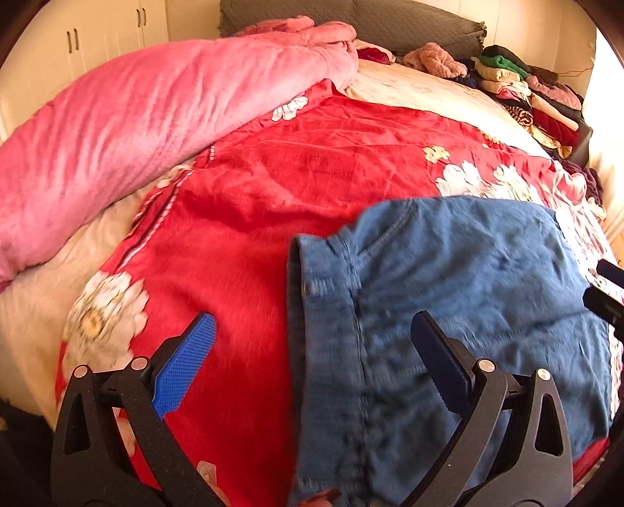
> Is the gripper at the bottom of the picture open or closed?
It is open.
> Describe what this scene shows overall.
A bed in a bedroom is covered with rumpled bedding and clothing, including a blue denim garment lying on red floral fabric. A pink cover is bunched up on the left, and a pile of folded clothes sits at the back right. Dark gripper fingers reach in from the bottom and right edges.
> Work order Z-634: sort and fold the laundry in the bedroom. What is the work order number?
Z-634
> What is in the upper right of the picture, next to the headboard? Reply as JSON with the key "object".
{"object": "stack of folded clothes"}
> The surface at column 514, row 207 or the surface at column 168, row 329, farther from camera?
The surface at column 514, row 207.
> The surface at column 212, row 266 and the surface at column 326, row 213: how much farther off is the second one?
Roughly 1.2 inches.
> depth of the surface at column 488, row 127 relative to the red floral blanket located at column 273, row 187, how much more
Roughly 11.8 inches.
